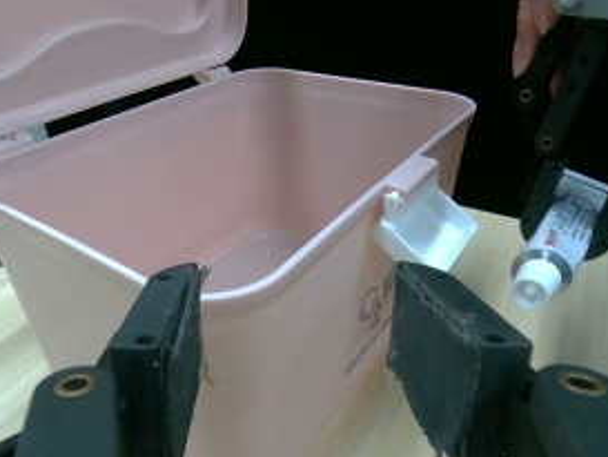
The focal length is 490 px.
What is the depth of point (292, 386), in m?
0.176
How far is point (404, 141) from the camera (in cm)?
29.9
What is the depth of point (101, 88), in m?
0.264
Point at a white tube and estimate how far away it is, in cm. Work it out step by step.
Position in the image: (548, 261)
Opposite edges: (537, 230), (585, 258)
Apparent size = √((585 − 537)² + (258 − 230)²) = 56 px
Actual size ≈ 2.2 cm
Depth = focal length × actual size / apparent size = 490 × 2.2 / 56 = 19.2 cm
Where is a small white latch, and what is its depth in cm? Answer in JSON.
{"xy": [424, 230], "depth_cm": 19.4}
